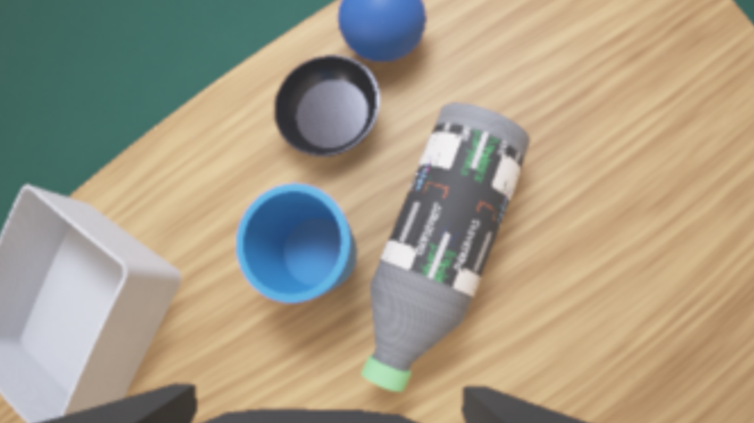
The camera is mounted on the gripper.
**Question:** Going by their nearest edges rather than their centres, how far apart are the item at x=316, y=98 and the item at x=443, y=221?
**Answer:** 1.7 inches

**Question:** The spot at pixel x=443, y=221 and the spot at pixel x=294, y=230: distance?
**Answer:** 4.9 inches

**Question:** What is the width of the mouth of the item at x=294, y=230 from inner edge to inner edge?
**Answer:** 2.5 inches

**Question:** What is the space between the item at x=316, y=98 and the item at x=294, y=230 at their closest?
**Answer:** 1.4 inches

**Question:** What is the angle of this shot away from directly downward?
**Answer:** 13°

